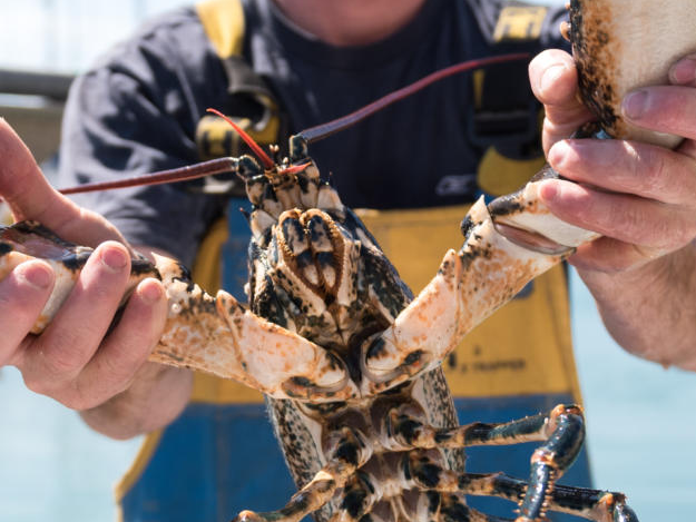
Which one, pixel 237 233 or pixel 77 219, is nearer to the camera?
pixel 77 219

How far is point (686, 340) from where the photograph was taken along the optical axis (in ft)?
7.75

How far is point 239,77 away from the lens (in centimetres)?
243

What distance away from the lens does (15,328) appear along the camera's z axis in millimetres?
1593

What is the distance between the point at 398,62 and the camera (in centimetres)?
262

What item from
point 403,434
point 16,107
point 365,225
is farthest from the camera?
point 16,107

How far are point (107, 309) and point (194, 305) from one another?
184 mm

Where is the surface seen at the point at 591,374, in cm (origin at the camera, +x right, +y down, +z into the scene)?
(432, 201, 2112)

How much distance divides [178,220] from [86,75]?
0.47 metres

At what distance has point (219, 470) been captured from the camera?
2499mm

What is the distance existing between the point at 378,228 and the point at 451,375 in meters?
0.34

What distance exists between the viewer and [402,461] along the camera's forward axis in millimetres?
1985

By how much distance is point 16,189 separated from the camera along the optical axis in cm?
179

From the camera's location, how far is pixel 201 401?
249 centimetres

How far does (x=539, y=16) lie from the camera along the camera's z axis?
257 cm

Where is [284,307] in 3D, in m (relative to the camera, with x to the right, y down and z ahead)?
(-0.11, 0.08, 1.93)

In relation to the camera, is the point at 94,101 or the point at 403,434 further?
the point at 94,101

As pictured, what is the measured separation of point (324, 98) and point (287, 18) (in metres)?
0.23

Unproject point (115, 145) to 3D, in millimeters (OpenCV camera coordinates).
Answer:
(-485, -241, 2408)

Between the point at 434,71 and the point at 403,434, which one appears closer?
the point at 403,434

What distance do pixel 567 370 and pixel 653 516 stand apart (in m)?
12.3

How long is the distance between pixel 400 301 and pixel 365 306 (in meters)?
0.07

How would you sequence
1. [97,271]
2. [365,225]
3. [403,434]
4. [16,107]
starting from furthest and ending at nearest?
[16,107] → [365,225] → [403,434] → [97,271]
